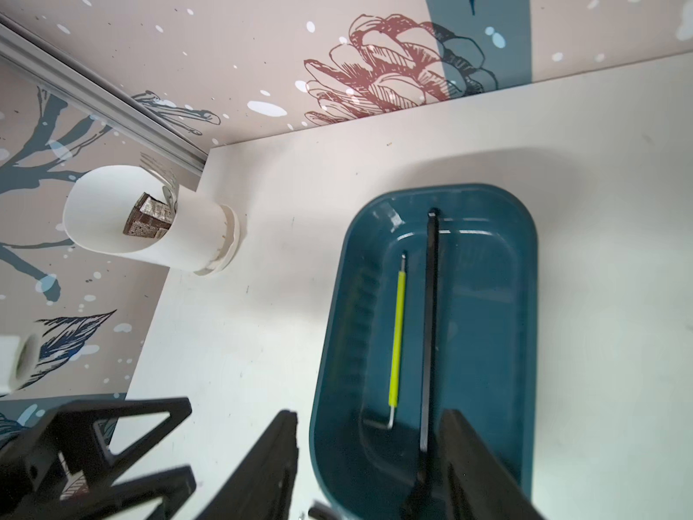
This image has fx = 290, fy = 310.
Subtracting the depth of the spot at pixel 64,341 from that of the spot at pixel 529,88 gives -21.8 centimeters.
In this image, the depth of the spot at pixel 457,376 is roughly 25.4 centimeters.
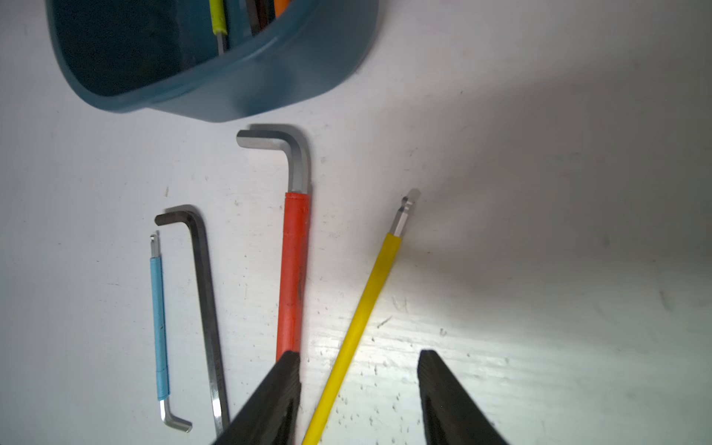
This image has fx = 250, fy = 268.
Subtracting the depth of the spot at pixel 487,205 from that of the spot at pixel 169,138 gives 6.8 centimeters.
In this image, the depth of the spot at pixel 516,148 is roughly 11.7 centimeters.
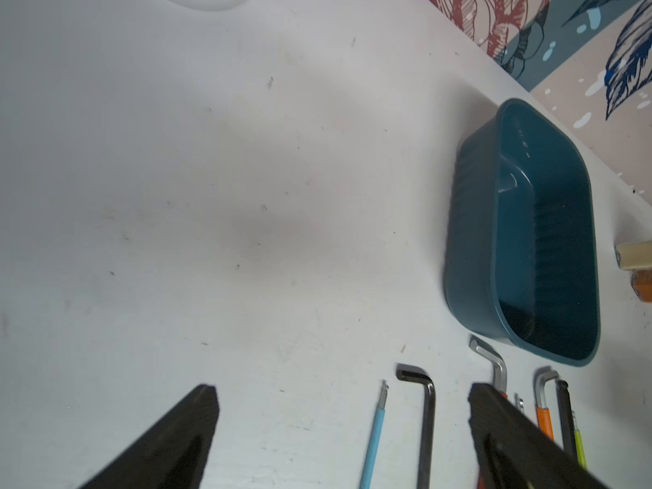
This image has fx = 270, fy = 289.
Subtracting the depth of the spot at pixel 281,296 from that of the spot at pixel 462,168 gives 8.6 centimeters.
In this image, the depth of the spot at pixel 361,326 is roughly 23.7 centimeters.
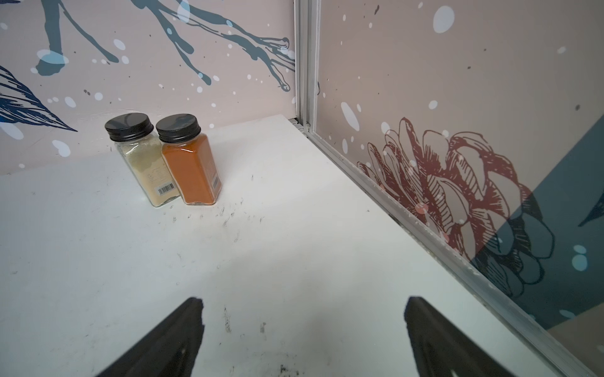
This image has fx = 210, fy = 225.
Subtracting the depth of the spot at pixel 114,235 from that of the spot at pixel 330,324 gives -6.4 centimeters.
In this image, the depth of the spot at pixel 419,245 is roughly 25.6 centimeters.
